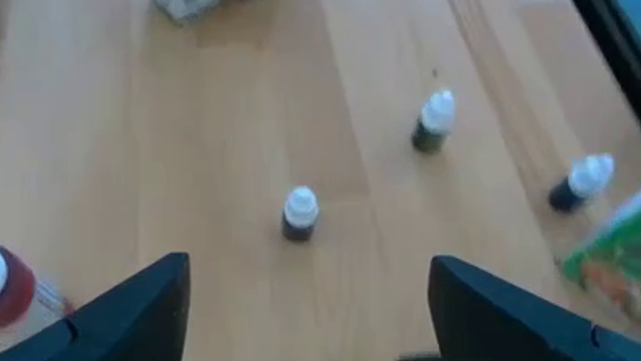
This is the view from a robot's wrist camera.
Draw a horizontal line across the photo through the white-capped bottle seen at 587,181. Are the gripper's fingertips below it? yes
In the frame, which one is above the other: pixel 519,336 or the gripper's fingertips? the gripper's fingertips
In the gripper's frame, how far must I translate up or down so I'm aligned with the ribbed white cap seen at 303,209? 5.3 centimetres down
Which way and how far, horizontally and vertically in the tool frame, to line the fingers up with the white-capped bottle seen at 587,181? 16.9 centimetres right, then 4.2 centimetres down
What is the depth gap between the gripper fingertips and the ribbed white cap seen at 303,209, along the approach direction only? 16.4 centimetres
